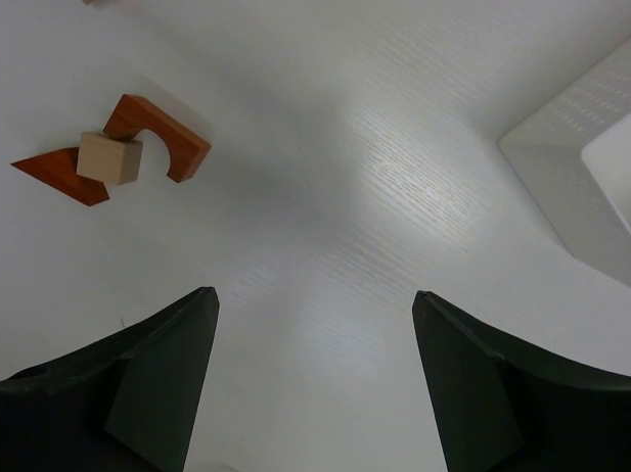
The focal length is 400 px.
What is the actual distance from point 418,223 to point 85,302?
0.277m

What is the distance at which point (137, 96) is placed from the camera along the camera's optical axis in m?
0.276

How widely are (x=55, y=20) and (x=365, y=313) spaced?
30.7 cm

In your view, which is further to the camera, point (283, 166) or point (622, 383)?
point (283, 166)

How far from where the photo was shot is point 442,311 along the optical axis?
4.60 inches

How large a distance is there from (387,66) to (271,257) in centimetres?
16.3

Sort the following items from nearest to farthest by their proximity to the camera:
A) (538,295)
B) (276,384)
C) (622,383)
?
(622,383) < (538,295) < (276,384)

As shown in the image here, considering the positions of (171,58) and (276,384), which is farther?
(276,384)

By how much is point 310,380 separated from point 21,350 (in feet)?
0.817

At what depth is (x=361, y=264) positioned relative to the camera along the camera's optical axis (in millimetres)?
317

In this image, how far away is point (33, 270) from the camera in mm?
323

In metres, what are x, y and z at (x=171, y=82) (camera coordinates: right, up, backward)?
(-0.101, 0.108, -0.284)

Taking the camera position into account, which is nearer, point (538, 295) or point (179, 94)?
point (179, 94)

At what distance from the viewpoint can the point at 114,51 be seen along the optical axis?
27.9 centimetres

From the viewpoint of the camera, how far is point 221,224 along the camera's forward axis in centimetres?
31.0

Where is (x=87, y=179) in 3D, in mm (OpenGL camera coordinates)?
(-161, 40, -283)

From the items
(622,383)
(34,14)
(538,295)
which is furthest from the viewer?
(538,295)

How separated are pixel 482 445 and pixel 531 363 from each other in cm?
2.3

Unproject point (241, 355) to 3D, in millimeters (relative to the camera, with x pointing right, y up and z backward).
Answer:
(-63, -101, -340)

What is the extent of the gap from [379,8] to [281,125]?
0.101m

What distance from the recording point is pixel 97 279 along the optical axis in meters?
0.324

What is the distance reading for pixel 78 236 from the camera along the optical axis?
12.39 inches

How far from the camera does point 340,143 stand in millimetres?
293
